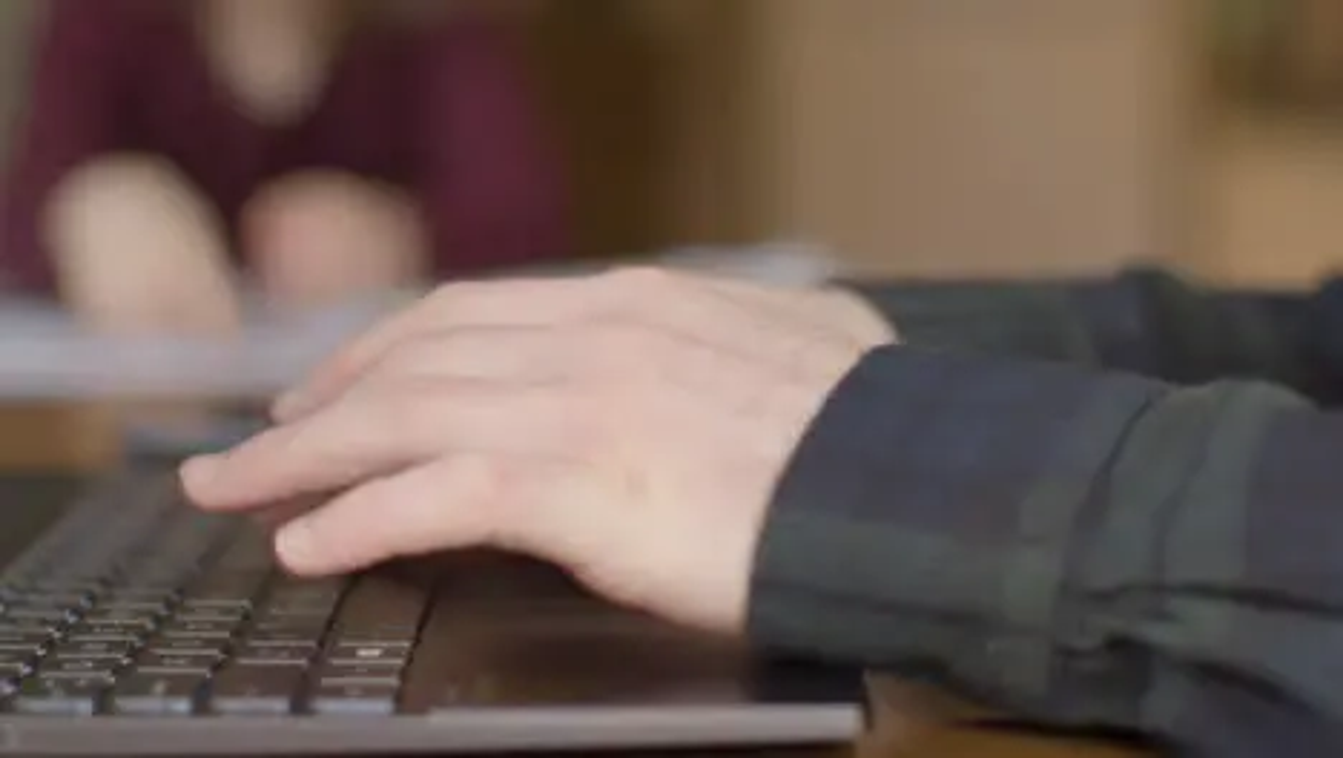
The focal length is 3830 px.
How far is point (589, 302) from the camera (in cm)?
77.3
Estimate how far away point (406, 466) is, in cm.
74.0
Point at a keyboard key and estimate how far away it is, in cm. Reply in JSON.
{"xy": [256, 690], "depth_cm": 66.3}
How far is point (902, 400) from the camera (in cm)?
70.6
